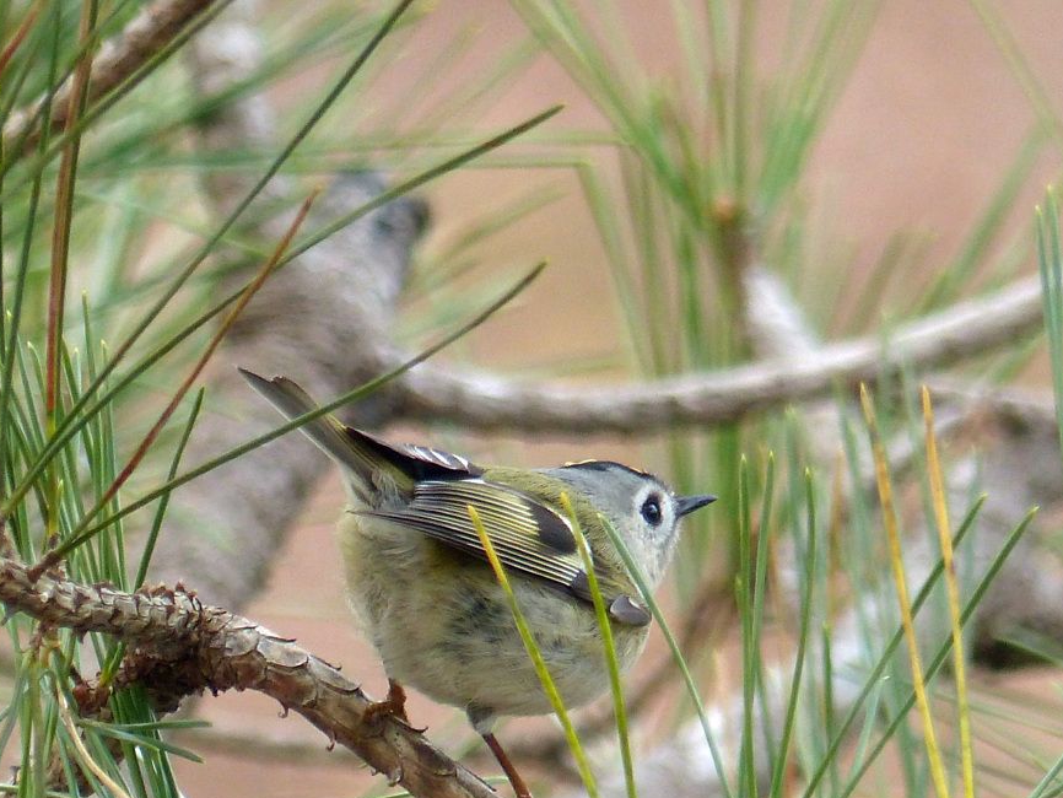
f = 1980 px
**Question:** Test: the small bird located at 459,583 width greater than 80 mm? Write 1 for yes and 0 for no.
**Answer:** 0

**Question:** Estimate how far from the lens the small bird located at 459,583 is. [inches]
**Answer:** Around 13.1 in.

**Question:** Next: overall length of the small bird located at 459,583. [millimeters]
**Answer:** close to 84 mm

